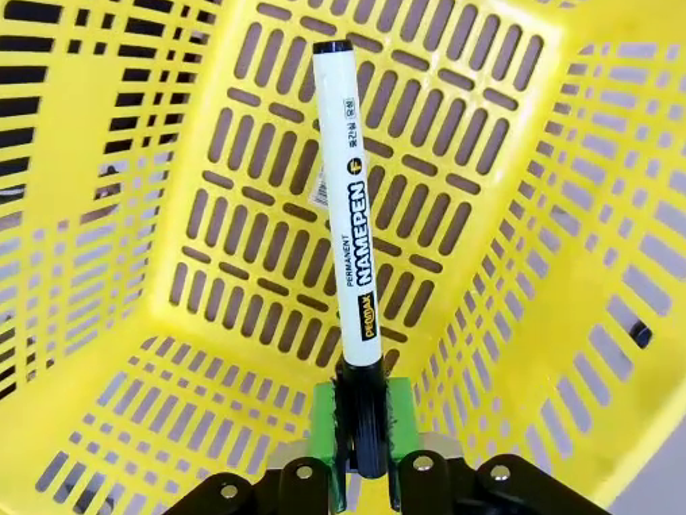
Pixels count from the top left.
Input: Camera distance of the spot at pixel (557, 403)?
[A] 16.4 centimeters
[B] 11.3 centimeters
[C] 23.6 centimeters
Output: [A]
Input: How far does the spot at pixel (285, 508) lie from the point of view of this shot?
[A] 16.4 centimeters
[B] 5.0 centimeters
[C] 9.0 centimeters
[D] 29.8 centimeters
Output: [C]
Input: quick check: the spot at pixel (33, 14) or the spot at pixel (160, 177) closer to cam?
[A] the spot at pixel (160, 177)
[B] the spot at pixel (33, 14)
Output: [B]
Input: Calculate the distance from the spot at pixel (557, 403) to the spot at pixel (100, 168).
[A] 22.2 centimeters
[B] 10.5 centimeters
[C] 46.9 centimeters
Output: [A]
